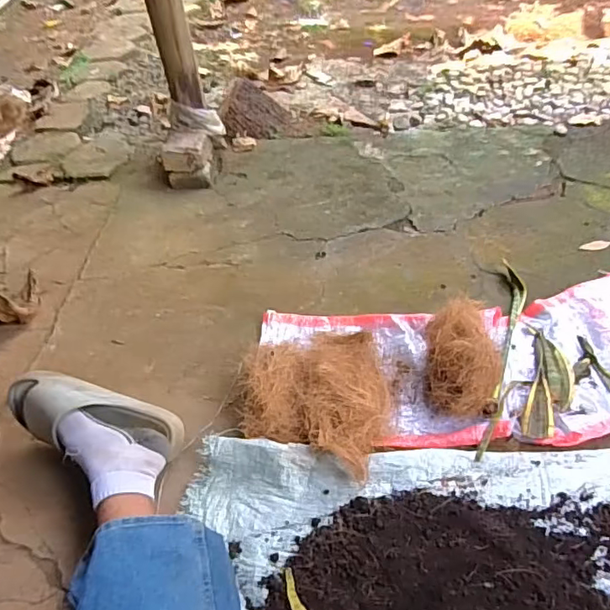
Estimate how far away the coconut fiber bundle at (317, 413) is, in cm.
84.0
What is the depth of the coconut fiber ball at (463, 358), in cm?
86.4
